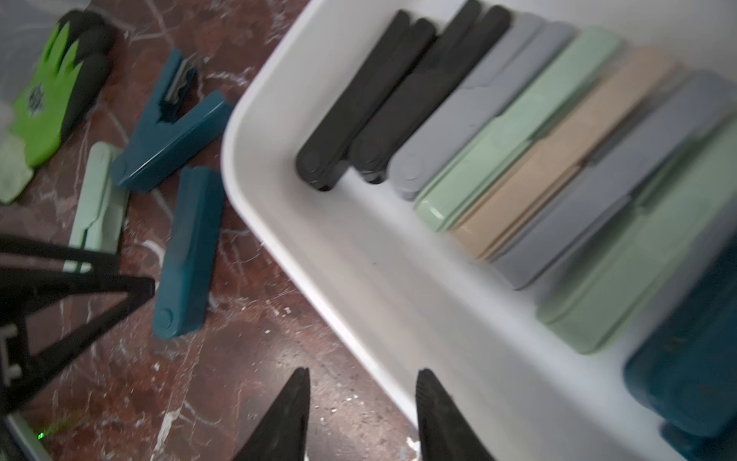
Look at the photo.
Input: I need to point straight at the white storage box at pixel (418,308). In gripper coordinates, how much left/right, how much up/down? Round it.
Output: 4 centimeters right; 5 centimeters down
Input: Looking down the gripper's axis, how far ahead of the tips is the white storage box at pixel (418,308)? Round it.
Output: ~9 centimeters
